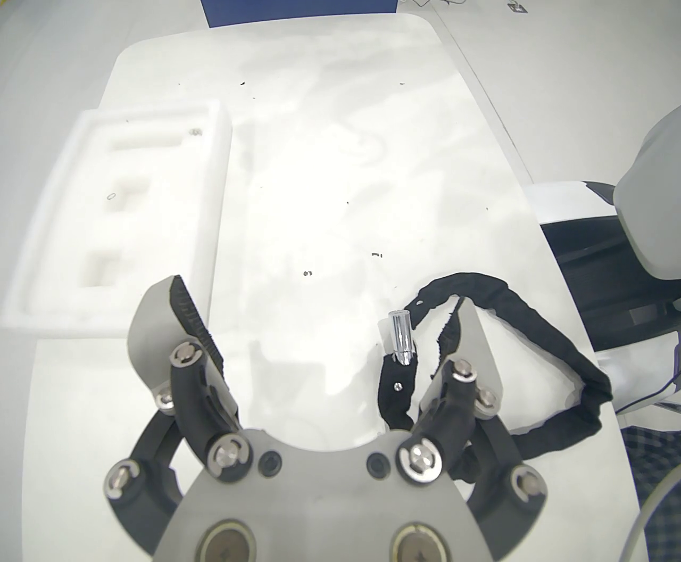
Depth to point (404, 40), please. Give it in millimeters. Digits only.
429

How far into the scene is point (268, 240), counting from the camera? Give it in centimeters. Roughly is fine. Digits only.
30

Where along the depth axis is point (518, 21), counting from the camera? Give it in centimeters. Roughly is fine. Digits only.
152

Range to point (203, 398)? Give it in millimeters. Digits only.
73

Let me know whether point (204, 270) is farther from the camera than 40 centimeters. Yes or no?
no

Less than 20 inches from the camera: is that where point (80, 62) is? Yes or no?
no

